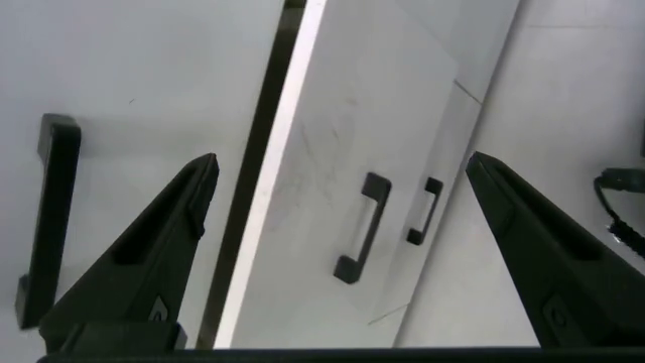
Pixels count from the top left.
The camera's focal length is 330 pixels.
nearer the camera, point (x=465, y=324) or point (x=22, y=24) ... Point (x=22, y=24)
point (x=124, y=268) range from camera ... 0.075 m
point (x=465, y=324) to point (x=566, y=267) straight line ... 0.651 m
point (x=474, y=93) depth from viewpoint ... 0.464 m
distance camera to point (x=566, y=267) ... 0.076 m
